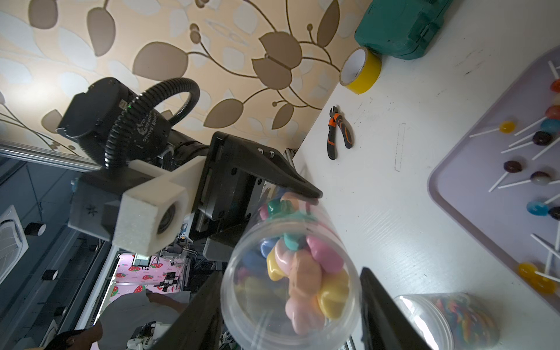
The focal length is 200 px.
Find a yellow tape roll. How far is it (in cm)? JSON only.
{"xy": [360, 71], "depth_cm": 44.2}
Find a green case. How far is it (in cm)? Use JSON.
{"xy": [399, 26], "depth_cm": 36.3}
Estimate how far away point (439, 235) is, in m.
0.28
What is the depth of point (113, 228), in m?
0.10
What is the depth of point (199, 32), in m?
0.52
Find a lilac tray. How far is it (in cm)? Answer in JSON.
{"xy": [494, 216], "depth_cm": 23.6}
